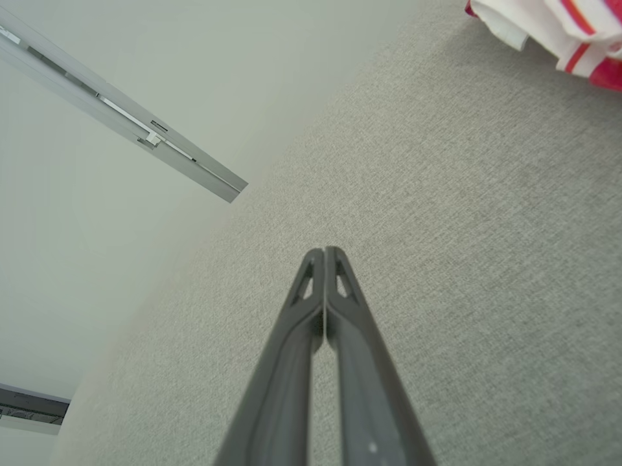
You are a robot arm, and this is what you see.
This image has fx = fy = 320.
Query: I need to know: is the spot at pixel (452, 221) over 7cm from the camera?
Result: Yep.
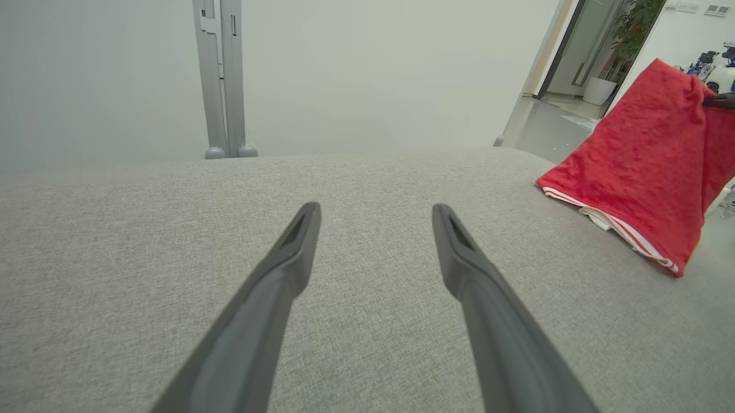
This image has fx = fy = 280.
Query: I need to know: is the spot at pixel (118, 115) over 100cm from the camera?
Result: Nope.
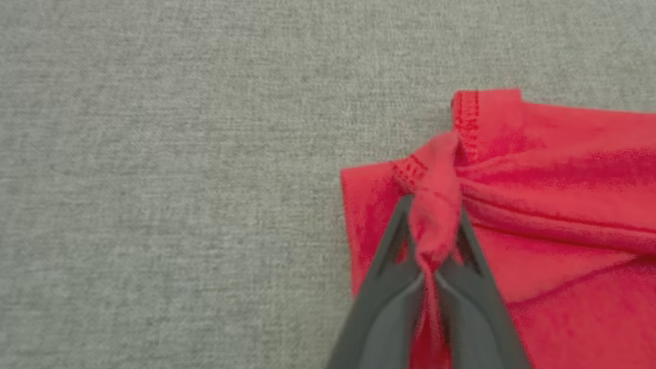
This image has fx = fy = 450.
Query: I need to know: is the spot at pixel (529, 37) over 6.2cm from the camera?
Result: Yep.
